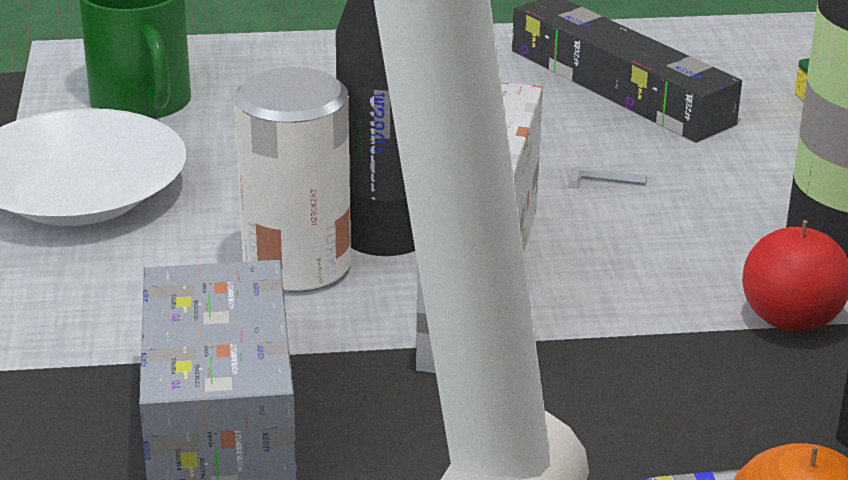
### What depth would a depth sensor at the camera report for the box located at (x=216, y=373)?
About 84.5 centimeters

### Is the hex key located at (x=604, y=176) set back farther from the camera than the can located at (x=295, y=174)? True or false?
True

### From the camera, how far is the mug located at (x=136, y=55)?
About 118.1 centimeters

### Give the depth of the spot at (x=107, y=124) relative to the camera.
About 116.3 centimeters

